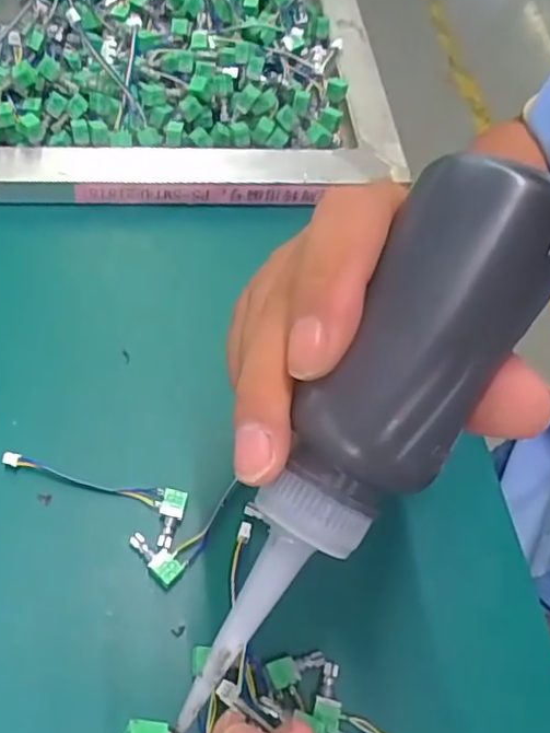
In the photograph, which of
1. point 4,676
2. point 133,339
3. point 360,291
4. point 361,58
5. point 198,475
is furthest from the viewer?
point 361,58

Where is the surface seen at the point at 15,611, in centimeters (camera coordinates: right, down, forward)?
(-12.0, 11.4, 28.6)

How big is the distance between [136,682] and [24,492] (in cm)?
10.5

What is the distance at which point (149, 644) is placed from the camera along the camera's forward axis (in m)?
0.29

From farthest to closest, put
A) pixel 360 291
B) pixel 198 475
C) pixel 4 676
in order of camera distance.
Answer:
pixel 198 475, pixel 4 676, pixel 360 291

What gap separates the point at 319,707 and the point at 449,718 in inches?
2.53

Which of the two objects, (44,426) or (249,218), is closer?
(44,426)

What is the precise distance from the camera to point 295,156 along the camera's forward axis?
0.44 meters

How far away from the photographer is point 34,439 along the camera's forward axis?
32.8cm

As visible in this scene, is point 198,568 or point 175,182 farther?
point 175,182

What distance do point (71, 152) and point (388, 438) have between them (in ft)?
1.07

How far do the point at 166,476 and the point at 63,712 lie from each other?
118 millimetres

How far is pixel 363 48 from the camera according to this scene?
50.8 centimetres

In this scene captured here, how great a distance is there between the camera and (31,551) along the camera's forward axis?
0.30 m

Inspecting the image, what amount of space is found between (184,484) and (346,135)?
26.6cm

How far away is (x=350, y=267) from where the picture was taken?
0.17 metres

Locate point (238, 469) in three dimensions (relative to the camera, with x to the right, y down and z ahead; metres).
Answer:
(-0.010, 0.028, 0.174)

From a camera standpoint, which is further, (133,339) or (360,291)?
(133,339)

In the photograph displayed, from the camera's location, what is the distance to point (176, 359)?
1.234 feet

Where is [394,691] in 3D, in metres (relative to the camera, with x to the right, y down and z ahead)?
(0.052, 0.149, 0.308)

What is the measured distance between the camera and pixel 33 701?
27.1cm

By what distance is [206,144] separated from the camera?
436 mm
